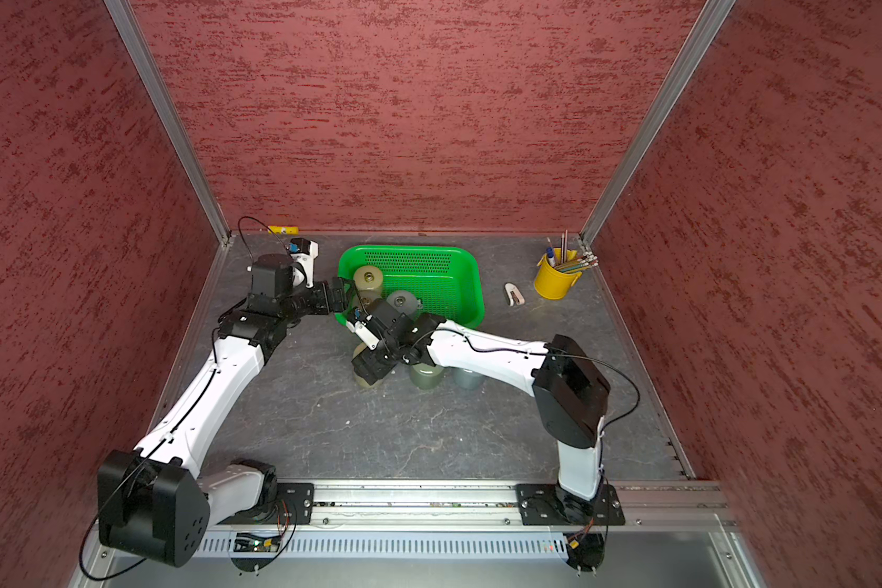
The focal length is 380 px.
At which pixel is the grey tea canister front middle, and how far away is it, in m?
(408, 302), 0.953 m
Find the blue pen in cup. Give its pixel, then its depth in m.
(550, 253), 1.032 m
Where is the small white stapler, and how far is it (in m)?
(510, 289), 1.073 m
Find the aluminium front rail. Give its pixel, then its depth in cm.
(417, 507), 76.8 cm
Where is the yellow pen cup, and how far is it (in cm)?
(554, 281), 102.6 cm
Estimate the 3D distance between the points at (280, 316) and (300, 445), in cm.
38.2
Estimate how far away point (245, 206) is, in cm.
119.5
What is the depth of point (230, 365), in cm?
50.8
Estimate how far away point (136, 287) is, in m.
0.847
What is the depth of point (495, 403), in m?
0.891
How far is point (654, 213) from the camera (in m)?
0.977
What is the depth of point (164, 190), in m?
0.951
